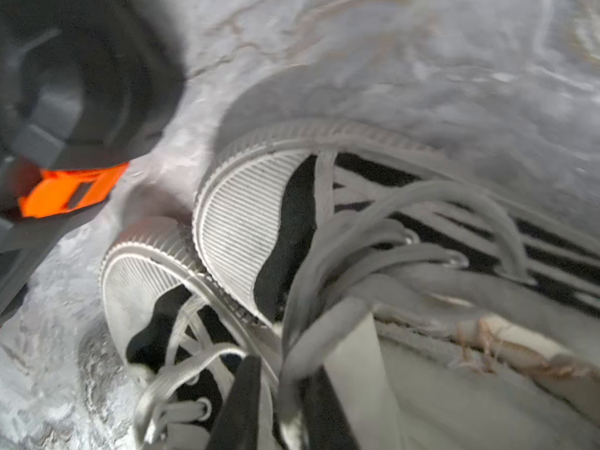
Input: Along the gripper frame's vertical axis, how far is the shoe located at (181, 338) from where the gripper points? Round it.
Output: Down 0.07 meters.
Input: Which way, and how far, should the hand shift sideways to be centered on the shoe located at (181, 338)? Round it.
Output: Left 0.06 meters.
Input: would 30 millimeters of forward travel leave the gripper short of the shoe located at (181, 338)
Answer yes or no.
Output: Yes.
